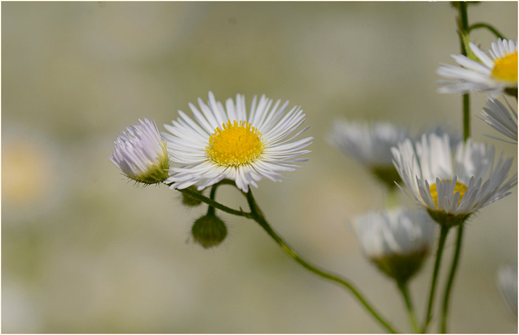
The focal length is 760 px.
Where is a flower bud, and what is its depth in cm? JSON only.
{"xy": [141, 153], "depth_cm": 7.9}
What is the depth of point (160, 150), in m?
0.081
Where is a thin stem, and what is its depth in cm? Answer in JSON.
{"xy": [214, 203], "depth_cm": 7.9}
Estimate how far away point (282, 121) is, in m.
0.089
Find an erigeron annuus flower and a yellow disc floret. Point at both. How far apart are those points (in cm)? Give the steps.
Erigeron annuus flower: at (234, 143), depth ≈ 8.7 cm
Yellow disc floret: at (234, 143), depth ≈ 8.7 cm
Difference in the image plane ≈ 0.0 cm
Depth difference = 8.7 − 8.7 = 0.0 cm
Straight-line distance = √(difference in the image plane² + depth difference²) = √(0.0² + 0.0²) = 0.0 cm
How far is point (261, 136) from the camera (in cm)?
9.0
